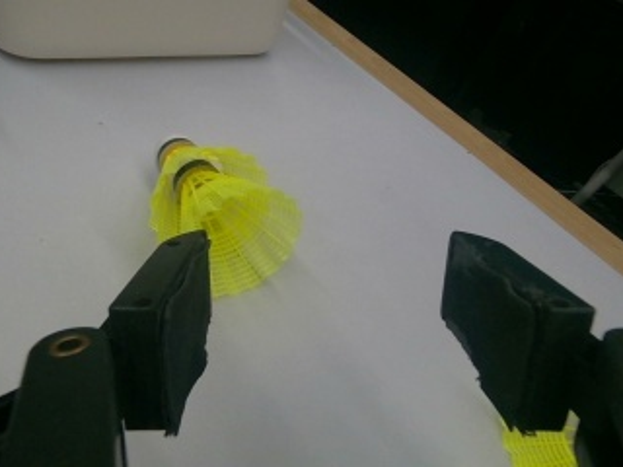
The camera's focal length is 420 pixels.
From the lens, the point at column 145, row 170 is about 25.9 cm away.
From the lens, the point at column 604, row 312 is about 31.2 cm away.
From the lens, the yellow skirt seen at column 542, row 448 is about 21.3 cm away.
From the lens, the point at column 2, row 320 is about 17.3 cm away.
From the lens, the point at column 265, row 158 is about 30.5 cm away.
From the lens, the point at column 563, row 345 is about 7.0 cm away.
